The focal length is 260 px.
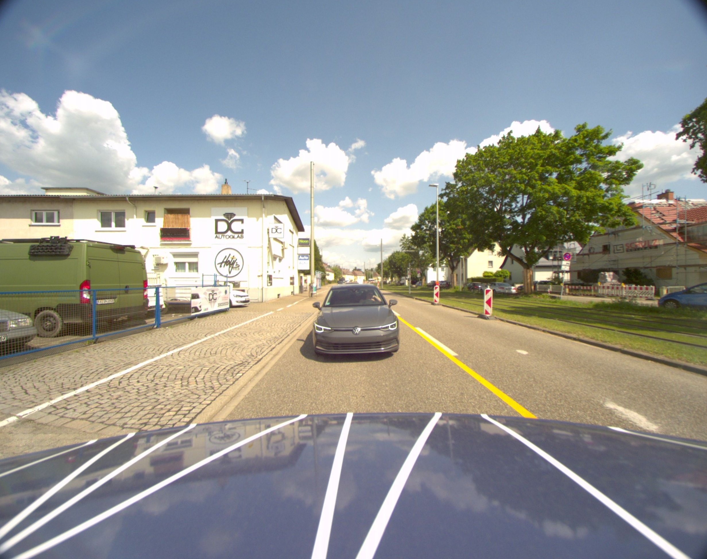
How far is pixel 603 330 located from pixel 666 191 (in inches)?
1340

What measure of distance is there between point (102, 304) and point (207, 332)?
2694 mm

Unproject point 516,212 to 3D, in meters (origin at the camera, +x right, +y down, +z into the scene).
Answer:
(16.59, -6.82, 26.91)

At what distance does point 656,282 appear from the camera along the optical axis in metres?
25.3

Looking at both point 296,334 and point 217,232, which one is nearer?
point 296,334

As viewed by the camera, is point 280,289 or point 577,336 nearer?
point 577,336

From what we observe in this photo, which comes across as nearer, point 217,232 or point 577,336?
point 577,336

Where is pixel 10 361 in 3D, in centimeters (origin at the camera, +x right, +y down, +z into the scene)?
(-593, 141, 441)

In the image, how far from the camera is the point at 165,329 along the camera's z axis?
860cm

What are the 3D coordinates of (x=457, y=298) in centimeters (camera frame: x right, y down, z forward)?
(963, 172, 2428)

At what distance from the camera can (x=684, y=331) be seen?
8533mm

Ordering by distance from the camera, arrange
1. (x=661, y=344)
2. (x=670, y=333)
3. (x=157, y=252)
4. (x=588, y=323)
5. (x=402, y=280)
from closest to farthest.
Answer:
1. (x=661, y=344)
2. (x=670, y=333)
3. (x=588, y=323)
4. (x=157, y=252)
5. (x=402, y=280)

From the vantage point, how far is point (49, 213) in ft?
58.6

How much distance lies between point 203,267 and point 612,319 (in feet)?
73.3

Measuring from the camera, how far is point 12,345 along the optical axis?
15.7ft

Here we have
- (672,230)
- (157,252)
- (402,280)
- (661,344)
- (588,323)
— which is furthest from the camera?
(402,280)

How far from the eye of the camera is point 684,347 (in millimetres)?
6571

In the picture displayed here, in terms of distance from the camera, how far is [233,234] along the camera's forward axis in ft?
58.1

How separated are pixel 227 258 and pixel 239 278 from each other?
1.58 metres

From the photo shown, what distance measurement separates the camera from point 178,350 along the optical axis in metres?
6.07

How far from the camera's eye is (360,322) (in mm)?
5135

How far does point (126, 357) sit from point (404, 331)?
702 centimetres

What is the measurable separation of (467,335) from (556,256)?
3803 cm
